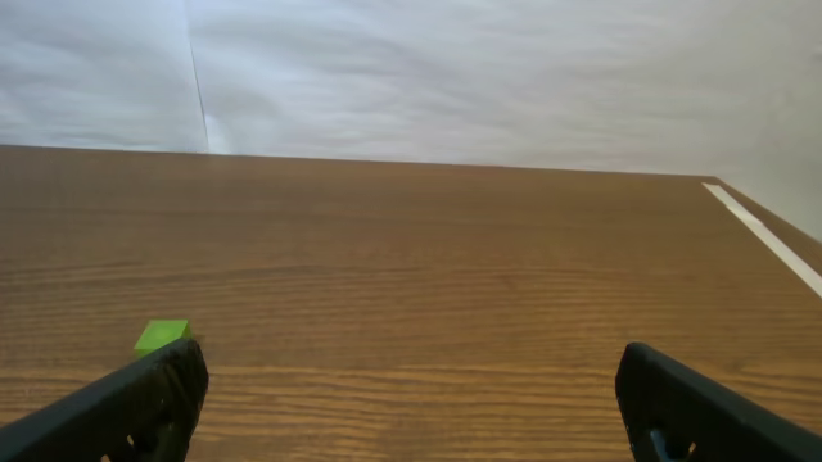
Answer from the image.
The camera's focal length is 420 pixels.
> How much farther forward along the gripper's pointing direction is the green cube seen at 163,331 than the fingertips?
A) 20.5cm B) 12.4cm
B
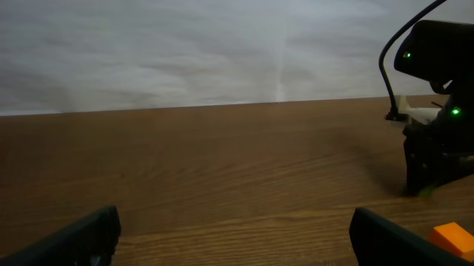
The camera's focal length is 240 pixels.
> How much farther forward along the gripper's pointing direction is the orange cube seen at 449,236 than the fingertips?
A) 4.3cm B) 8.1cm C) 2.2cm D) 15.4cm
B
